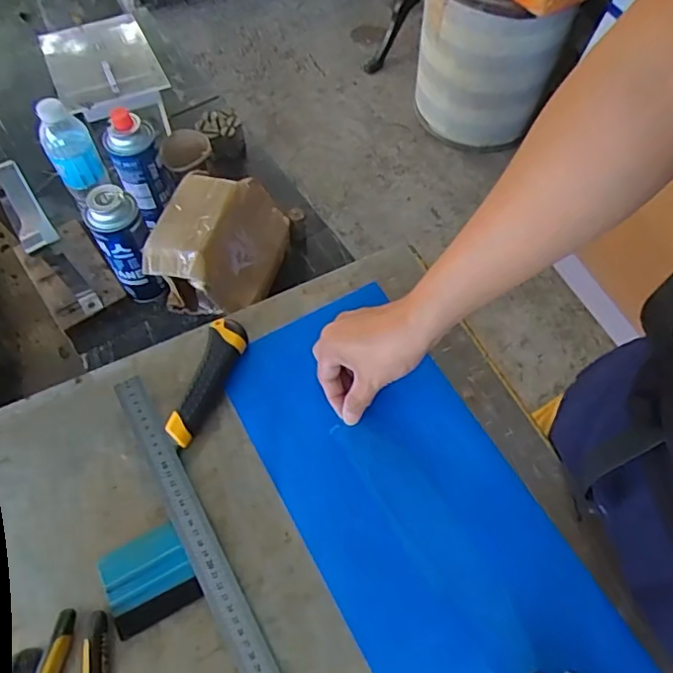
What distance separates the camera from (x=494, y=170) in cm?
163.3

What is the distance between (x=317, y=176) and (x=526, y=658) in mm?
1452

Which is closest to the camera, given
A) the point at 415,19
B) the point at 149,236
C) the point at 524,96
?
the point at 149,236

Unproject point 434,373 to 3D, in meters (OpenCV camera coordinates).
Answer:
(0.098, 0.037, 0.583)

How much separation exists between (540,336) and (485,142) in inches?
24.14

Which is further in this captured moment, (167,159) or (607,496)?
(167,159)

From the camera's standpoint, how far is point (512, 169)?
0.421m

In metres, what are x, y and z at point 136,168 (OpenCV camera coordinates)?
(-0.273, -0.229, 0.797)

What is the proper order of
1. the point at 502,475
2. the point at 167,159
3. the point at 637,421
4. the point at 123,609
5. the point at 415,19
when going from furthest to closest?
the point at 415,19 → the point at 167,159 → the point at 502,475 → the point at 123,609 → the point at 637,421

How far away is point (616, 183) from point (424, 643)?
15.12 inches

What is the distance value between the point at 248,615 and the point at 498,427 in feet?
0.930

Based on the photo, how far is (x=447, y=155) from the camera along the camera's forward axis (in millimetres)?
1758

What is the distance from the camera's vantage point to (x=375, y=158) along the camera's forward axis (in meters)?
1.737

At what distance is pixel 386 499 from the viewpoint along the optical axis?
21.17 inches

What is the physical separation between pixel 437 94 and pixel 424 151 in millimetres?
185

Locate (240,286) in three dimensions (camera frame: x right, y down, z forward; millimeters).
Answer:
(-126, -66, 771)

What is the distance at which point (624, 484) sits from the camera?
1.393ft

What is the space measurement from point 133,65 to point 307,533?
32.95 inches

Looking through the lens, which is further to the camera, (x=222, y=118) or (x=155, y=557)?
(x=222, y=118)

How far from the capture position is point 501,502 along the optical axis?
53.3cm

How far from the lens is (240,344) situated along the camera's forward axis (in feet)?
1.965

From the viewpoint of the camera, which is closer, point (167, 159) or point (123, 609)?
point (123, 609)

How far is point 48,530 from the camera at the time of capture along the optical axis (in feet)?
1.704
